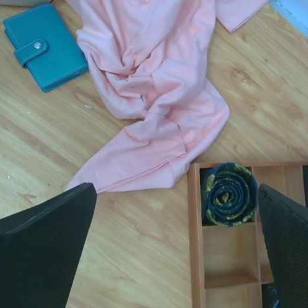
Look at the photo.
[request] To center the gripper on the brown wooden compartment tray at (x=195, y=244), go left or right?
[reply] right
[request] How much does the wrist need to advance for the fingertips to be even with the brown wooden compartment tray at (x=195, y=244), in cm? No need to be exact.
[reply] 7
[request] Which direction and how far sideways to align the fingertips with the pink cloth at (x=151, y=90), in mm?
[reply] 42 left
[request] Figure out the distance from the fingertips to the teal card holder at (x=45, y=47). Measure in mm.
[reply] 337
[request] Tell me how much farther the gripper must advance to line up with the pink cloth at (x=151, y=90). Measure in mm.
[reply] 243
